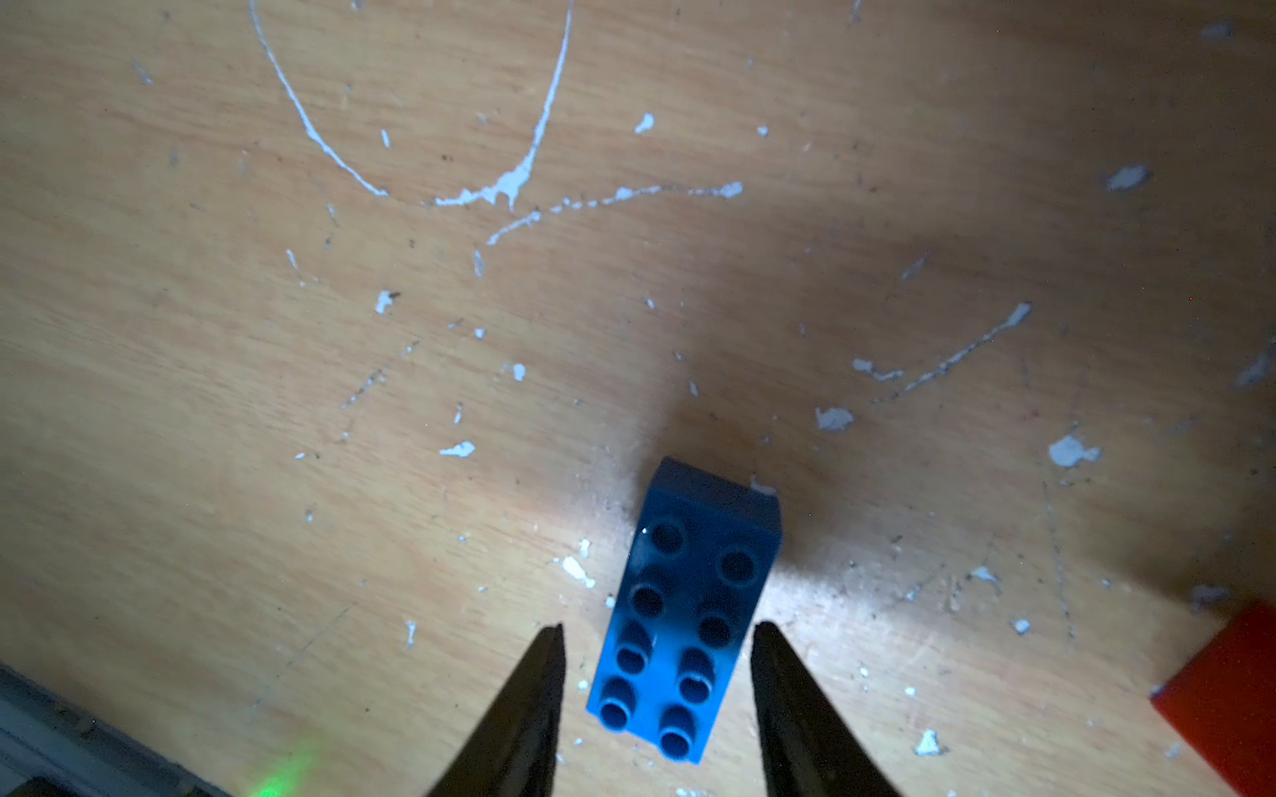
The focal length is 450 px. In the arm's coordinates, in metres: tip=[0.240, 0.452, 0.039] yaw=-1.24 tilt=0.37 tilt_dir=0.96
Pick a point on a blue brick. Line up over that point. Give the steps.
Blue brick: pixel (689, 552)
Going straight down, the gripper lands at: (656, 624)
Gap right in the picture ≈ 0.007 m
Gap up in the picture ≈ 0.017 m
Picture right, in the arm's axes = (cos(yaw), sin(yaw)) = (cos(-1.24), sin(-1.24)) = (0.325, -0.946)
Picture up, in the arm's axes = (-sin(yaw), cos(yaw)) = (0.946, 0.325)
Move = gap right · picture right + gap up · picture up = 0.007 · (0.325, -0.946) + 0.017 · (0.946, 0.325) = (0.018, -0.001) m
Goal = tip + move = (0.240, 0.452) + (0.018, -0.001) = (0.258, 0.451) m
Length of the move = √(0.018² + (-0.001)²) = 0.018 m
Lined up already (within 0.02 m)? 0.018 < 0.02, so yes
